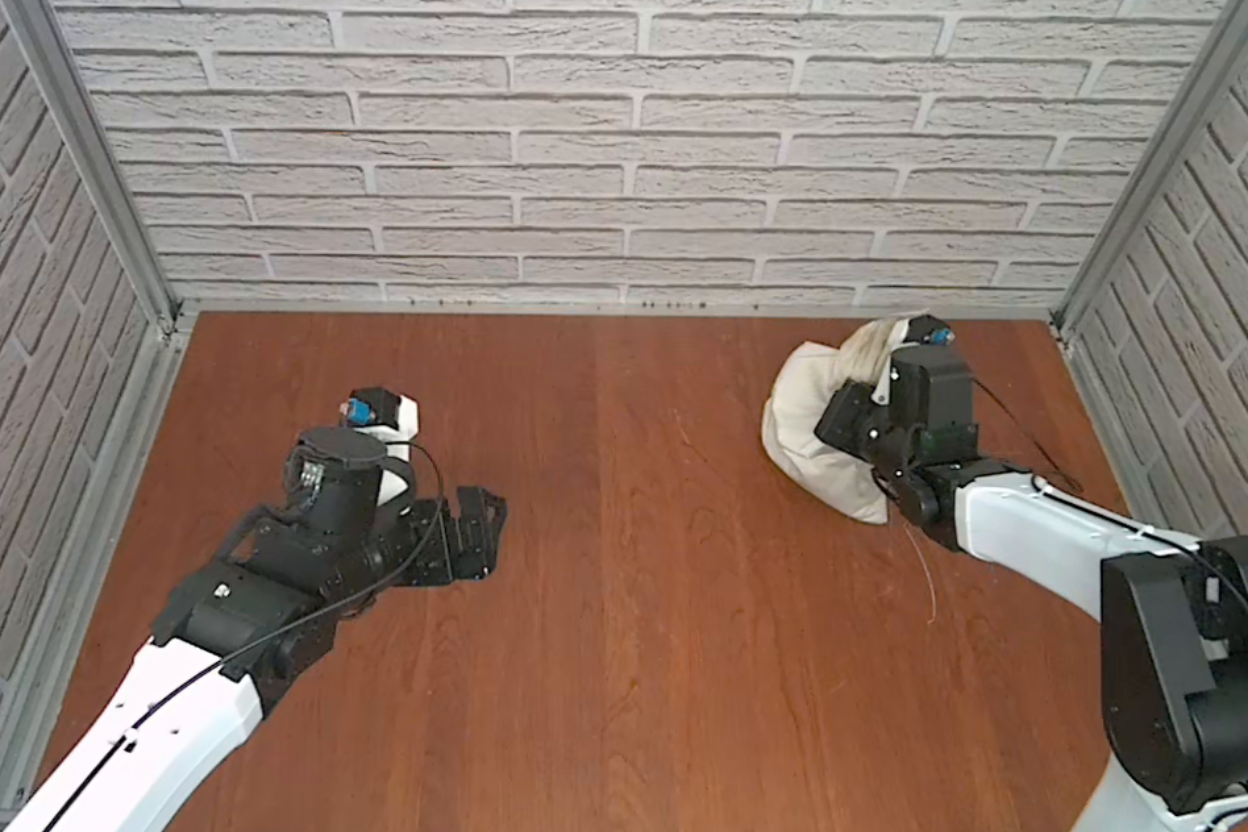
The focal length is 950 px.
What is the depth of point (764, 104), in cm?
103.6
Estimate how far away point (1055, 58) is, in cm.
100.4
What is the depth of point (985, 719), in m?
0.905
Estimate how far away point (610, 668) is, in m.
0.929
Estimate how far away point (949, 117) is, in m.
1.049
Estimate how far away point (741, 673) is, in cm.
93.1
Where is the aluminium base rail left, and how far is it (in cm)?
(65, 585), 103.7 cm
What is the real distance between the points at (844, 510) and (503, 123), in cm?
55.9
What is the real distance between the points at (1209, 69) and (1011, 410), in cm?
40.8
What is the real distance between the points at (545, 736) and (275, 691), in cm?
40.0
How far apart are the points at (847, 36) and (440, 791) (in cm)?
83.6
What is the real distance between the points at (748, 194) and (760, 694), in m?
0.569
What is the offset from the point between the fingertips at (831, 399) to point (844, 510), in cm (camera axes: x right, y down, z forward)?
2.3, 11.8, 3.2
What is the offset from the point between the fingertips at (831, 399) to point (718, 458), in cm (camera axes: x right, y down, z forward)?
-10.2, 6.7, 10.0
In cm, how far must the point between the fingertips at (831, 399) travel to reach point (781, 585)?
19.9
